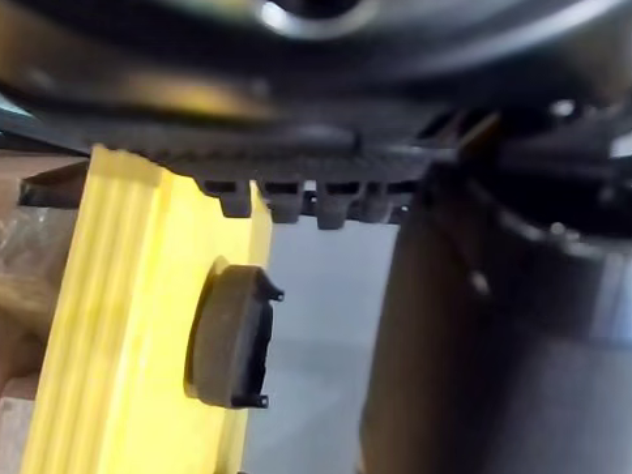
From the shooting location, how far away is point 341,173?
0.237 feet

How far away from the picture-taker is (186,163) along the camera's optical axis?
70 mm

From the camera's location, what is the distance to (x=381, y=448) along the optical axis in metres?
0.06

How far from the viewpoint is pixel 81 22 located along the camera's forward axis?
4.3cm

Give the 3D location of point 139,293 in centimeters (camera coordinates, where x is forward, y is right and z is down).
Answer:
(23.3, -10.7, 3.4)

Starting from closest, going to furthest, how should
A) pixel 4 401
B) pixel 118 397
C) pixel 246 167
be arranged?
1. pixel 246 167
2. pixel 118 397
3. pixel 4 401

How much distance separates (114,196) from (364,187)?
0.20 meters

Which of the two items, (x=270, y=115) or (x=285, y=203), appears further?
(x=285, y=203)

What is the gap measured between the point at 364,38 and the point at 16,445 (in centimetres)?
54.6

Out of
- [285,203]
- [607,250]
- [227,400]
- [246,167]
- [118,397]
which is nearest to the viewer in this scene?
[607,250]

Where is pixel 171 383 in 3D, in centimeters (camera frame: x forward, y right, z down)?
(30.1, -11.4, 11.6)

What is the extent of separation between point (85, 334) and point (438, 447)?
232mm

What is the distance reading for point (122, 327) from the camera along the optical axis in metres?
0.23

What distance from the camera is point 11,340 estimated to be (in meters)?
0.43

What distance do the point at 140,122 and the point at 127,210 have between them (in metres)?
0.20

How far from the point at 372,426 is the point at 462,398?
23mm

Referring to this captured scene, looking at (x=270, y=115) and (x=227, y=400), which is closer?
(x=270, y=115)

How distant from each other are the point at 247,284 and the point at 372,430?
30.0cm

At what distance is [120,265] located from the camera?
0.756ft

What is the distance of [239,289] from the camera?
0.35 metres

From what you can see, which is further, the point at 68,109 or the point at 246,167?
the point at 246,167

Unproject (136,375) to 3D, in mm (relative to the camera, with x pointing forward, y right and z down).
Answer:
(238, -112, 87)

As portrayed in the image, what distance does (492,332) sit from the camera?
0.151ft
